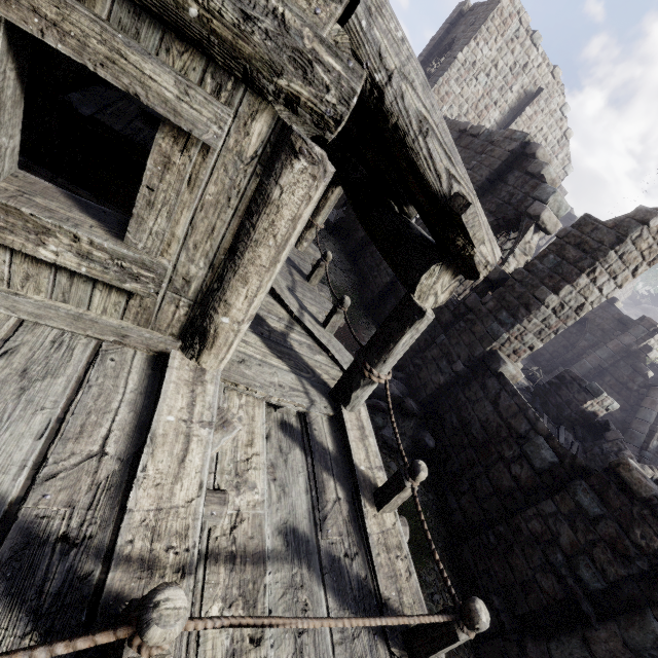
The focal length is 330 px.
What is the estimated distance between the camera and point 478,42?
16.7m

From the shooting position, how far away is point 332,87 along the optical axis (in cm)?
196

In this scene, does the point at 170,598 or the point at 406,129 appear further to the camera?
the point at 406,129

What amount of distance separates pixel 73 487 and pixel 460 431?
8.10 meters

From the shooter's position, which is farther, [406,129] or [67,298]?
[67,298]

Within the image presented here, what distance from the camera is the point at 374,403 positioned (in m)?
8.43

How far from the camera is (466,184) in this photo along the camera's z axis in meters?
2.73

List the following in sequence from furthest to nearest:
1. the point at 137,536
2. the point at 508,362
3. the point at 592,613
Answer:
the point at 508,362, the point at 592,613, the point at 137,536

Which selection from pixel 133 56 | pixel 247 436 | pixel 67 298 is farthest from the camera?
pixel 247 436

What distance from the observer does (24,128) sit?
3697 millimetres

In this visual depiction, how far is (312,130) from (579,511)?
7.10 metres

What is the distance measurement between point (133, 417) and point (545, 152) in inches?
504

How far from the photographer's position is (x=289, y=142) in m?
2.12

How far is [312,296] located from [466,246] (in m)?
3.66

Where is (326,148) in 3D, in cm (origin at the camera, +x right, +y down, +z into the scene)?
(-5, -372, 679)

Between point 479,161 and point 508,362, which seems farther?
point 479,161

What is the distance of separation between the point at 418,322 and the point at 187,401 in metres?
2.39

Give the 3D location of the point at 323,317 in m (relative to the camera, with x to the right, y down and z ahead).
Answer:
(-0.10, -0.22, 6.08)

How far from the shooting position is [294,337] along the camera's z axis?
4918 millimetres

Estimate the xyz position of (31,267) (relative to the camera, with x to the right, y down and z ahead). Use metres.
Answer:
(-2.12, -0.43, 2.34)

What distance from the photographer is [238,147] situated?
7.03 ft

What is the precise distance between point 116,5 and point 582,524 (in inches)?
322

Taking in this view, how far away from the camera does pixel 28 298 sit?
7.93ft
